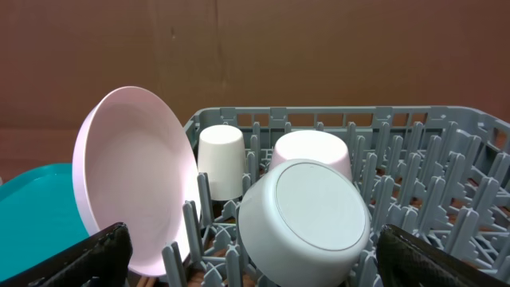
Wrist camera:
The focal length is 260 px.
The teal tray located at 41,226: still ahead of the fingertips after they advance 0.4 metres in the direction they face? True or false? False.
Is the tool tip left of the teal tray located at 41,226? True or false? False.
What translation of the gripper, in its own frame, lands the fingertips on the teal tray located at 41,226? Left by 0.297 metres, then down by 0.185 metres, then forward by 0.204 metres.
